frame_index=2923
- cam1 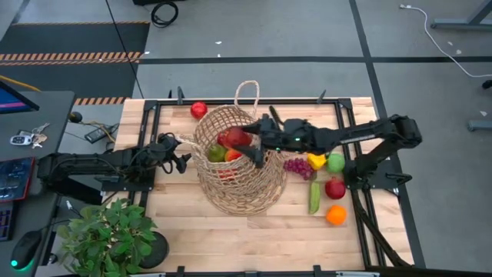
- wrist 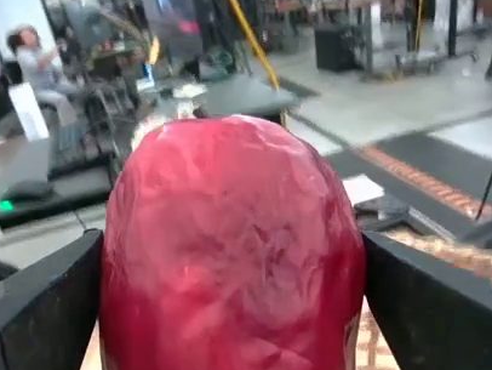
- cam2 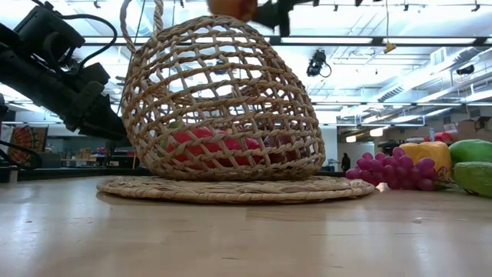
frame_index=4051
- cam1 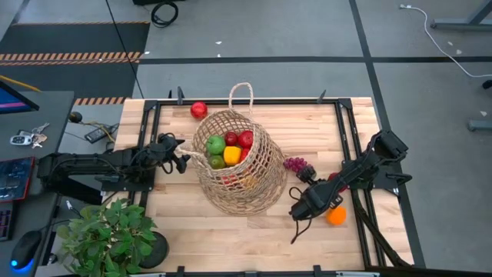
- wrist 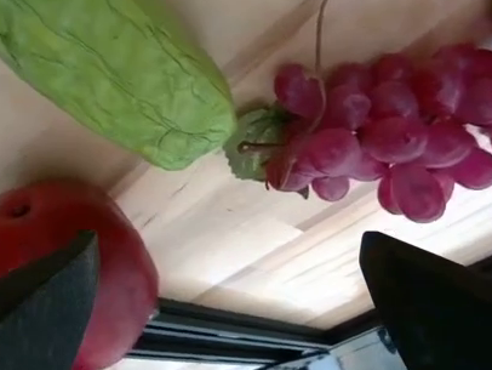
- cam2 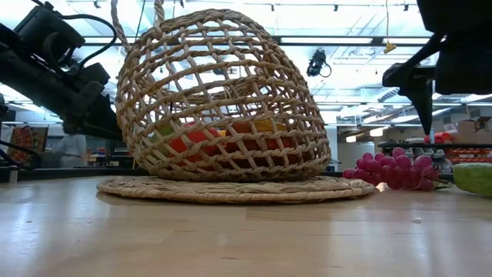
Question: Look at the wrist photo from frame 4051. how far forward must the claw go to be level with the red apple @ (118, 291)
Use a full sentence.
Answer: The remaining forward travel before the fingers are even with the red apple @ (118, 291) is 2.7 cm.

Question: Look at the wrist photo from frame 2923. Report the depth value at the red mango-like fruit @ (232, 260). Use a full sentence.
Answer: The z-distance from the camera to the red mango-like fruit @ (232, 260) is 7.6 cm.

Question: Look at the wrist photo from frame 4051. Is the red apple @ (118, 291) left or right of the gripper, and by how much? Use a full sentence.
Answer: The horizontal offset in the image from the tool tip to the red apple @ (118, 291) is 4.1 cm to the left.

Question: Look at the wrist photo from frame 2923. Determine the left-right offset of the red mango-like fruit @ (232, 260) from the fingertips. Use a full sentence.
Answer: Measured sideways from the fingers, the position of the red mango-like fruit @ (232, 260) is 0.4 cm to the left.

